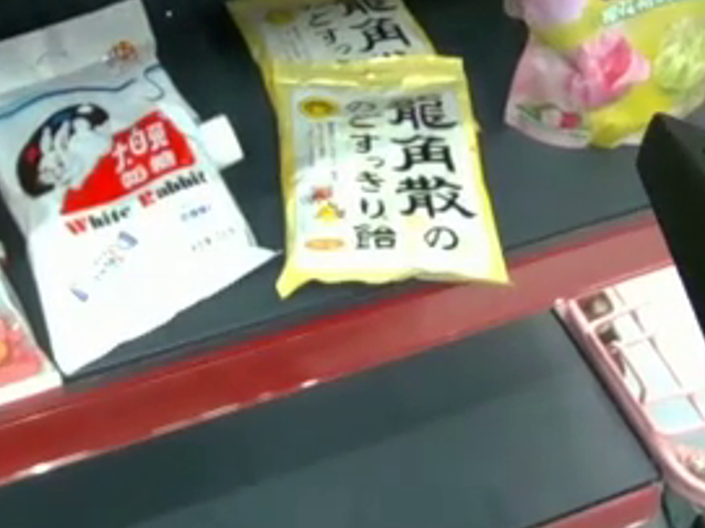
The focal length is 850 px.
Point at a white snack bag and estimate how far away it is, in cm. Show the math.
Pixel: (102, 154)
Edge pixels: (12, 214), (196, 118)
Apparent size = √((196 − 12)² + (214 − 118)²) = 208 px
Actual size ≈ 12.4 cm
Depth = focal length × actual size / apparent size = 850 × 12.4 / 208 = 50.7 cm
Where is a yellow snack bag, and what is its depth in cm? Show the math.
Pixel: (378, 136)
Edge pixels: (284, 179), (478, 169)
Apparent size = √((478 − 284)² + (179 − 169)²) = 194 px
Actual size ≈ 12.0 cm
Depth = focal length × actual size / apparent size = 850 × 12.0 / 194 = 52.6 cm
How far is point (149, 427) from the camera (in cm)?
47.9
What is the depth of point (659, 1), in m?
0.52
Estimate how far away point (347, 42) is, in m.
0.61
